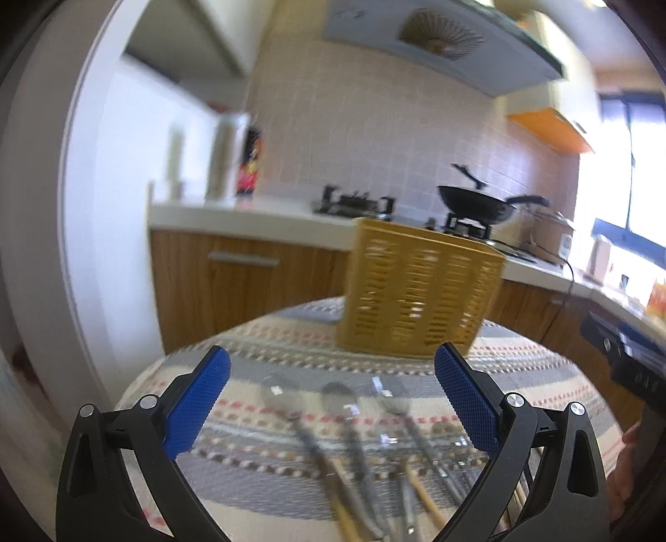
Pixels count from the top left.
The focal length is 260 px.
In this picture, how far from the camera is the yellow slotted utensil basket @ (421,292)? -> Around 274 mm.
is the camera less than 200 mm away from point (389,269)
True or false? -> false
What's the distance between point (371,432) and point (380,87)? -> I get 1175 mm.
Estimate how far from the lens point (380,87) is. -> It's 870 mm away.
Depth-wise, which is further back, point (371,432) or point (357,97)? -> Point (357,97) is more distant.
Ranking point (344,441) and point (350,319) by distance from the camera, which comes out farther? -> The farther one is point (350,319).
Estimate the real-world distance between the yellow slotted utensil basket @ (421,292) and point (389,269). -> About 46 mm apart.
